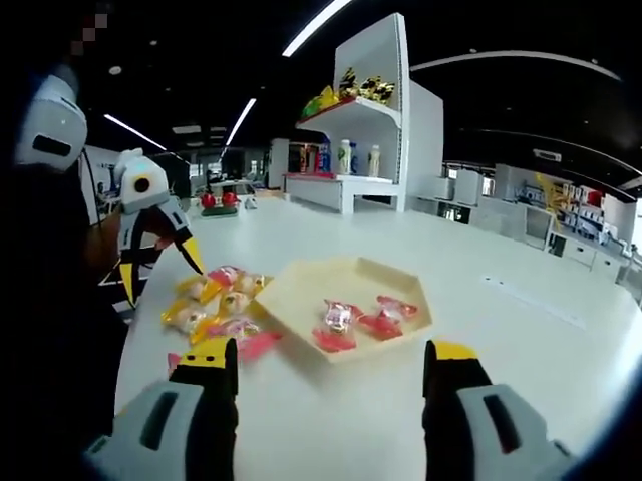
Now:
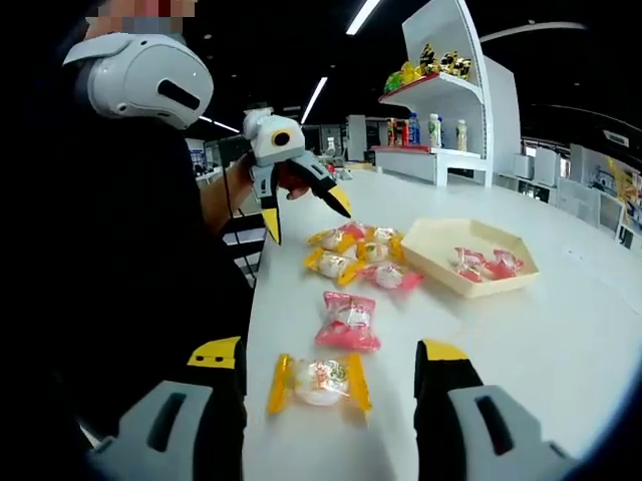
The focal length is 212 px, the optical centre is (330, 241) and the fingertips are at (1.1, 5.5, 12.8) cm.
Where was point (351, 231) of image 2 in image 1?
[219, 278]
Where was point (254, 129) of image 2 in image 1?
[121, 173]
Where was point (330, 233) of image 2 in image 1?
[197, 281]
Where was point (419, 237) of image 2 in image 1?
[283, 288]
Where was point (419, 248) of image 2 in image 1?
[277, 302]
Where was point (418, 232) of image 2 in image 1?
[285, 281]
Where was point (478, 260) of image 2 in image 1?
[350, 314]
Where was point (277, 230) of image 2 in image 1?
[131, 288]
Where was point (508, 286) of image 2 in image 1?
[390, 345]
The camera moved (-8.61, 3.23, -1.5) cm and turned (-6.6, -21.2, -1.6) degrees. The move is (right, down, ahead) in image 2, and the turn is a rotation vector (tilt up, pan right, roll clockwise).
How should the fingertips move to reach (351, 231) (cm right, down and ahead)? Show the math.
Same point in image 1: (219, 278)
Lens distortion: too large to triangulate
Estimated depth ≈ 34.0 cm
Right of the camera ≈ 3.5 cm
Down from the camera ≈ -1.5 cm
From the fingertips = (right, down, depth) − fingertips = (3.5, -1.5, 34.0) − (1.1, 5.5, 12.8) = (2.4, -7.0, 21.2) cm
Is that point where the fingertips would close? no
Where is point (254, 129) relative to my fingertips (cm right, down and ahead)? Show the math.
Same point in image 1: (121, 173)
Lens distortion: too large to triangulate
Estimated depth ≈ 24.5 cm
Right of the camera ≈ -10.2 cm
Down from the camera ≈ -15.1 cm
From the fingertips = (right, down, depth) − fingertips = (-10.2, -15.1, 24.5) − (1.1, 5.5, 12.8) = (-11.3, -20.6, 11.7) cm
Is that point where the fingertips would close? no
